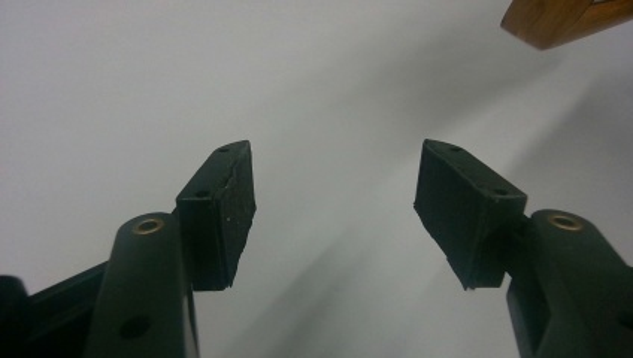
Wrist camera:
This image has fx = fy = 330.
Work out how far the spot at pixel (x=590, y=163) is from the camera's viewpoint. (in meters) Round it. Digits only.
0.21
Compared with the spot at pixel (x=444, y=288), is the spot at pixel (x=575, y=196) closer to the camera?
No.
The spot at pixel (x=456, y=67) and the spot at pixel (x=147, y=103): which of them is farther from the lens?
spot at pixel (x=456, y=67)
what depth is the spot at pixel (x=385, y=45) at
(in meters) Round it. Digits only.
0.27
